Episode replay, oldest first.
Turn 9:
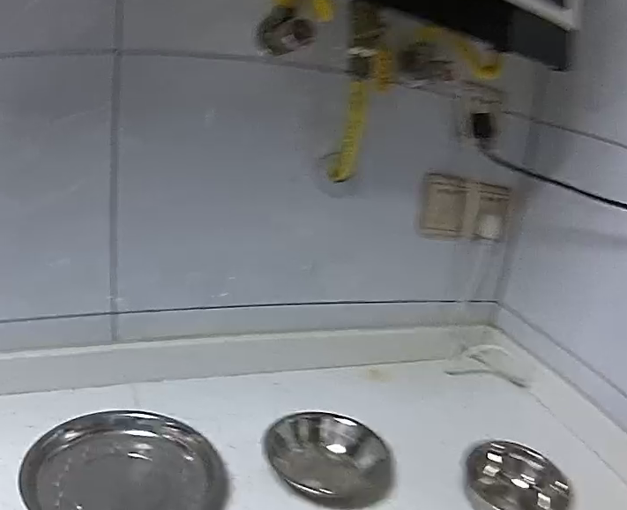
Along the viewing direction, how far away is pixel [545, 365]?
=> 68.2cm
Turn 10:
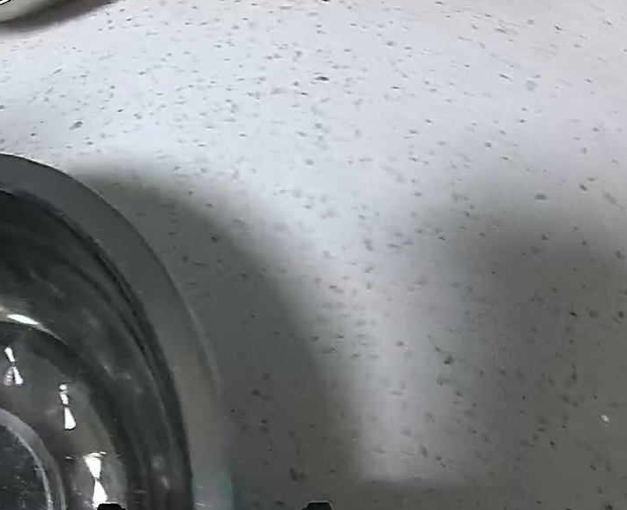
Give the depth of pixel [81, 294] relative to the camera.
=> 11.1cm
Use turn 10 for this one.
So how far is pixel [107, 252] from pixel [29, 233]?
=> 2.5cm
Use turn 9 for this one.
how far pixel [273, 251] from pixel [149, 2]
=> 29.4cm
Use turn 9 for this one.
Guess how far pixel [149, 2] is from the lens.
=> 46.1cm
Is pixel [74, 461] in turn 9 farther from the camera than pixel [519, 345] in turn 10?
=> yep
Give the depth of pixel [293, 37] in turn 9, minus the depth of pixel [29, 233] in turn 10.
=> 40.7cm
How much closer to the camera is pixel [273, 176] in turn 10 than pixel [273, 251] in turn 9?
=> 45.5cm
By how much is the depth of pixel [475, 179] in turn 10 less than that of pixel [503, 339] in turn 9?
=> 61.5cm
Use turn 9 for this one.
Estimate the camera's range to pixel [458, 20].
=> 45.6cm
